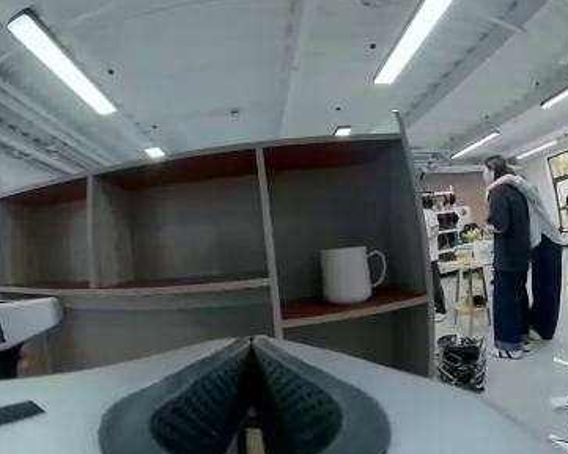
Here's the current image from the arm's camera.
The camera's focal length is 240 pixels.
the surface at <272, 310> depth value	34.1 cm
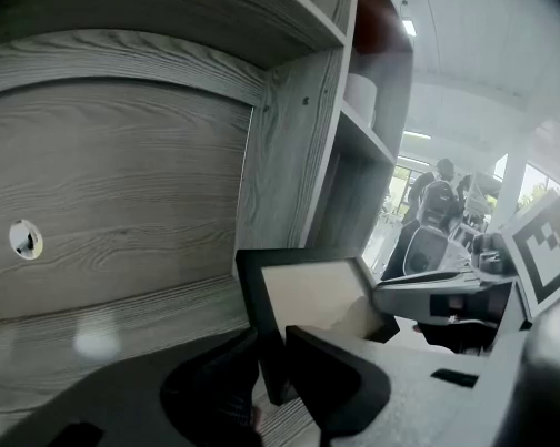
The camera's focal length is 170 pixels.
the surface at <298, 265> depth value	13.4 cm
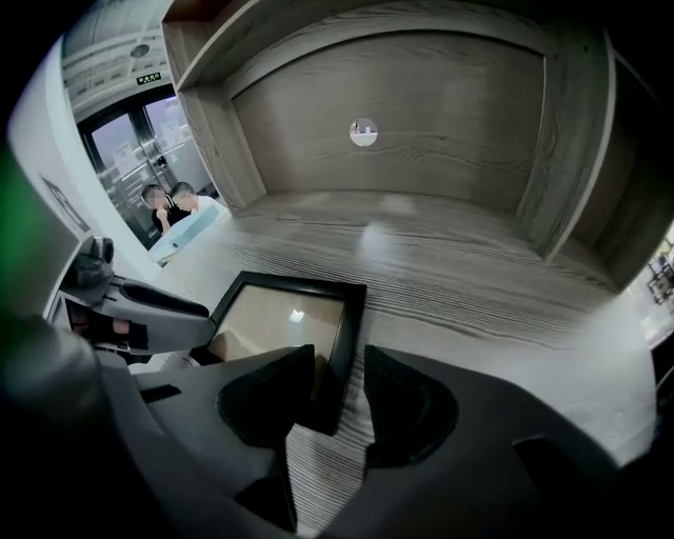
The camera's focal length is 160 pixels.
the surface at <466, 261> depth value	14.9 cm
